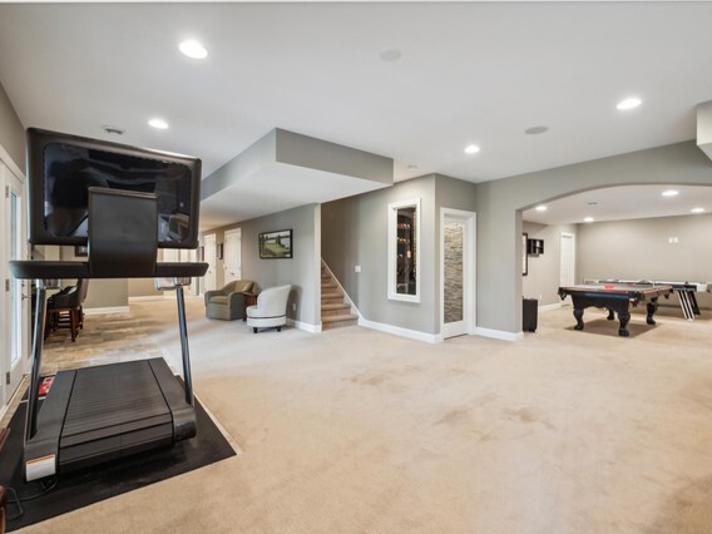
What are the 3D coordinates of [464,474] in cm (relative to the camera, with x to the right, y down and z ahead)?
(63, 121, 201)

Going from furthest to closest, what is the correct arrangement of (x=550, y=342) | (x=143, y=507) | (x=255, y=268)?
(x=255, y=268) > (x=550, y=342) > (x=143, y=507)

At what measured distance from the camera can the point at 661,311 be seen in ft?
26.6

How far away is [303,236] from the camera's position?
644cm

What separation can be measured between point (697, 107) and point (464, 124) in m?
1.91

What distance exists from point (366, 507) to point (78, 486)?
5.24 feet

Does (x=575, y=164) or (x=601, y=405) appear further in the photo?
(x=575, y=164)

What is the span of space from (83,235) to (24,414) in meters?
1.90

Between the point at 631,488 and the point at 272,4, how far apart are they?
10.7 feet

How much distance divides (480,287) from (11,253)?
591 centimetres

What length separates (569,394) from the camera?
3.17 meters

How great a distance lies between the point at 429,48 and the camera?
2214 millimetres

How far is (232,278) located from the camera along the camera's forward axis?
974 centimetres

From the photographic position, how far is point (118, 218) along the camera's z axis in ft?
6.64

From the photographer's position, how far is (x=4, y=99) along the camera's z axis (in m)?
2.95

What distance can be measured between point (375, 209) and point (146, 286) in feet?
29.4

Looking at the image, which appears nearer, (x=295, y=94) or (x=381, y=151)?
(x=295, y=94)

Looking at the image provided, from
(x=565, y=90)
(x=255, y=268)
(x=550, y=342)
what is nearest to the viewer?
(x=565, y=90)

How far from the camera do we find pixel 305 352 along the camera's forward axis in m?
4.75

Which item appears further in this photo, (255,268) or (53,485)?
(255,268)

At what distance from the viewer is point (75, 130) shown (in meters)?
3.79

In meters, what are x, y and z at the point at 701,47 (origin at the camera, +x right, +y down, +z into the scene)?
(2.18, -1.39, 2.11)

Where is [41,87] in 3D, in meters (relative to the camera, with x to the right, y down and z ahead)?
(-2.44, -1.40, 2.86)
